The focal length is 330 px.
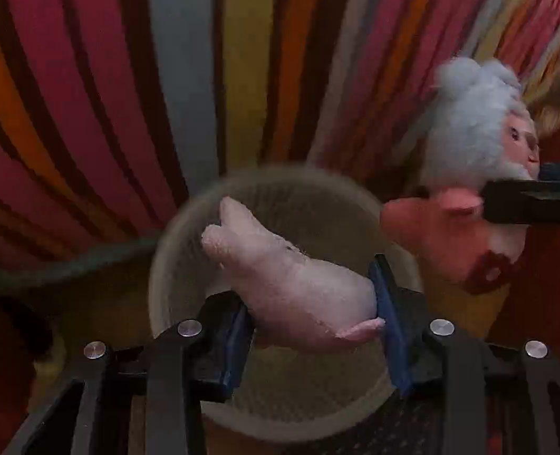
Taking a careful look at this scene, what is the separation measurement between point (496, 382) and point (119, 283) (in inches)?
17.85

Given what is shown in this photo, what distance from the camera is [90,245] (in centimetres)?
27.4

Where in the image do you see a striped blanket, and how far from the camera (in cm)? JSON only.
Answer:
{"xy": [105, 33], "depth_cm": 11.3}

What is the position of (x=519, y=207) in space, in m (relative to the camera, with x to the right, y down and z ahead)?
(0.093, -0.005, 0.102)

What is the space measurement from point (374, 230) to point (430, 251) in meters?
0.171

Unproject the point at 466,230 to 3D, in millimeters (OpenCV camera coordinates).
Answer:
(80, 3, 123)

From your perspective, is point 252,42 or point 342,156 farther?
point 342,156

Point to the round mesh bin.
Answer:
(189, 228)

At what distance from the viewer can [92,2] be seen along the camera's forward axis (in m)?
0.097

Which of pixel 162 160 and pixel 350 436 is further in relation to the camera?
pixel 350 436

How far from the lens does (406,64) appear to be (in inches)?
8.93

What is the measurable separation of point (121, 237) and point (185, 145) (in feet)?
0.425

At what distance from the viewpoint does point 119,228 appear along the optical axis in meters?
0.267

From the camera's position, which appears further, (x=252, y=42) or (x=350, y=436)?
(x=350, y=436)

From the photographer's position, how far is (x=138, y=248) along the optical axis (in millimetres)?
317

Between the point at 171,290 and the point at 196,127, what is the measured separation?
5.40 inches

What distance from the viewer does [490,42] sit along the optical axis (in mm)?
238

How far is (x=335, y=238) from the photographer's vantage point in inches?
14.05

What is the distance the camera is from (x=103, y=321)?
399mm
